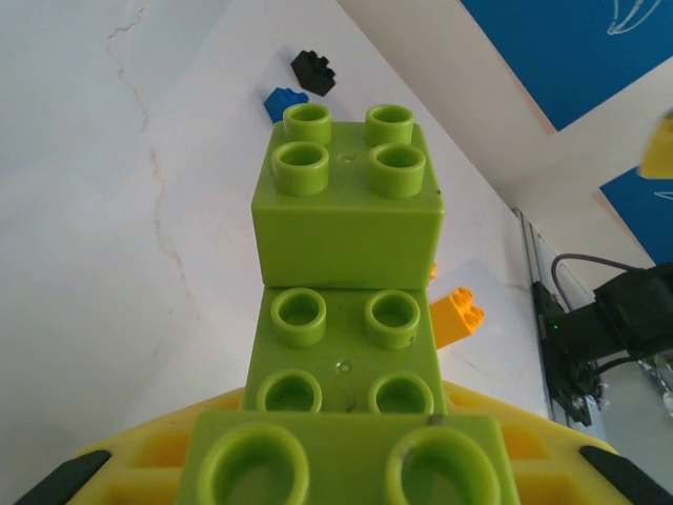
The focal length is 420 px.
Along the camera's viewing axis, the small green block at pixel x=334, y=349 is 3.2in out.
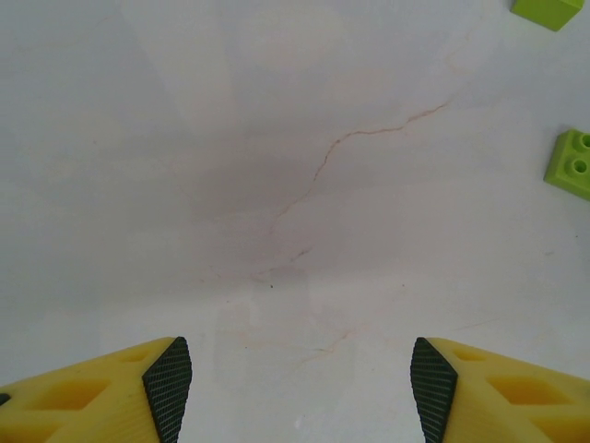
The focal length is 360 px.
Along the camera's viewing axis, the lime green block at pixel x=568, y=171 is 7.6in out.
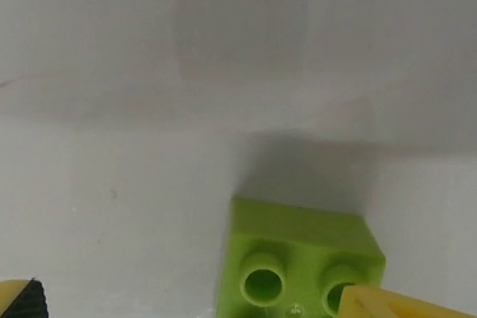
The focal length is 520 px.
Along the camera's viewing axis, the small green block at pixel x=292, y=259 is 4.2in out.
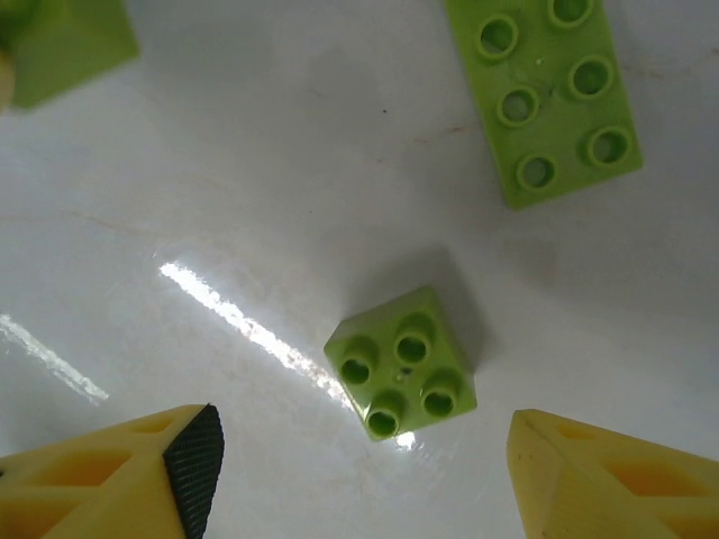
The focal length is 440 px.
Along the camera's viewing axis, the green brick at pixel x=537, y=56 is 4.0in out.
